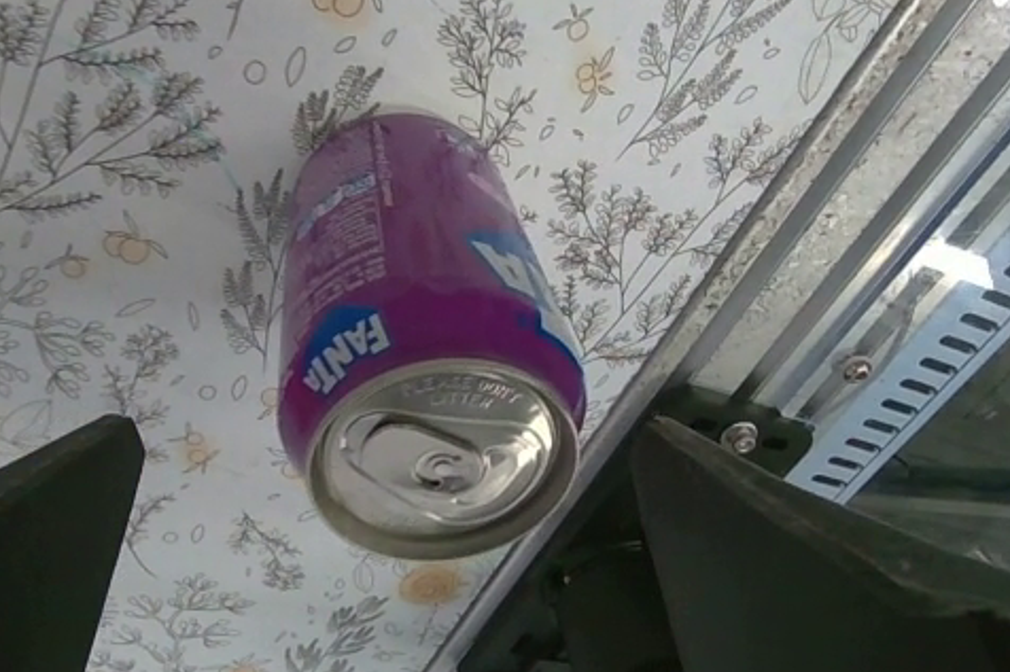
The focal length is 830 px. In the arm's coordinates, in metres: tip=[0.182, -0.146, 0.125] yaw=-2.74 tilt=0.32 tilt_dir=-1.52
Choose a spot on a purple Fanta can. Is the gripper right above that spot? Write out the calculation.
Purple Fanta can: at (433, 399)
Spot straight below the gripper: (380, 408)
Offset right in the image ≈ 0.011 m
Offset up in the image ≈ 0.002 m
Image right, in the arm's axes = (cos(yaw), sin(yaw)) = (cos(-2.74), sin(-2.74)) = (-0.920, -0.391)
Image up, in the arm's axes = (-sin(yaw), cos(yaw)) = (0.391, -0.920)
Move = offset right * image right + offset up * image up = 0.011 * (-0.920, -0.391) + 0.002 * (0.391, -0.920) = (-0.009, -0.006) m
Target = tip + move = (0.182, -0.146) + (-0.009, -0.006) = (0.173, -0.152) m
Distance to move = sqrt((-0.009)^2 + (-0.006)^2) = 0.011 m
Lined up (within 0.02 m)? 0.011 < 0.02, so yes
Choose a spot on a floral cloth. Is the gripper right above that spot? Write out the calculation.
Floral cloth: at (43, 49)
Spot straight below the gripper: (380, 408)
Offset right in the image ≈ -0.079 m
Offset up in the image ≈ 0.039 m
Image right, in the arm's axes = (cos(yaw), sin(yaw)) = (cos(-2.74), sin(-2.74)) = (-0.920, -0.391)
Image up, in the arm's axes = (-sin(yaw), cos(yaw)) = (0.391, -0.920)
Move = offset right * image right + offset up * image up = -0.079 * (-0.920, -0.391) + 0.039 * (0.391, -0.920) = (0.088, -0.005) m
Target = tip + move = (0.182, -0.146) + (0.088, -0.005) = (0.270, -0.151) m
Distance to move = sqrt(0.088^2 + (-0.005)^2) = 0.088 m
Lined up (within 0.02 m)? 0.088 >= 0.02, so no
